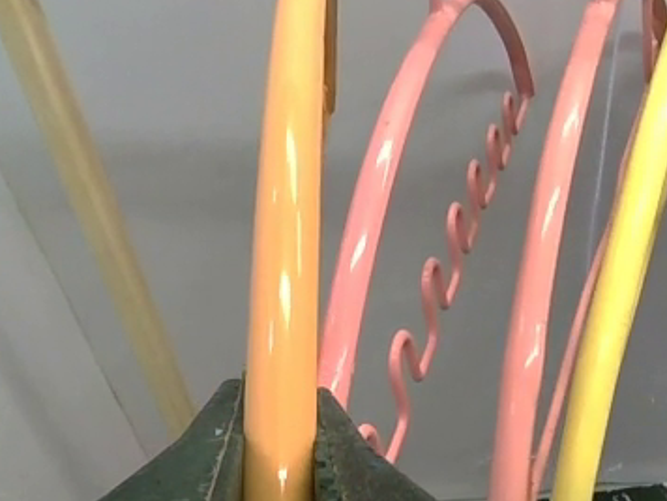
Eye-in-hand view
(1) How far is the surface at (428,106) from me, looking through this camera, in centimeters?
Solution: Measured from the camera, the surface at (428,106) is 49.4 cm away.
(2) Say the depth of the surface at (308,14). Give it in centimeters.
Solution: From the viewpoint of this photo, the surface at (308,14) is 15.4 cm away.
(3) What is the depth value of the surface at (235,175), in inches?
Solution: From the lens, the surface at (235,175) is about 20.7 in away.
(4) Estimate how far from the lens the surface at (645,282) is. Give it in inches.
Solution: The camera sees the surface at (645,282) at a depth of 22.9 in.
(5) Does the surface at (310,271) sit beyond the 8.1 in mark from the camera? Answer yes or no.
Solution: no
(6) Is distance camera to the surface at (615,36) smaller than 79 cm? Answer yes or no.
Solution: yes
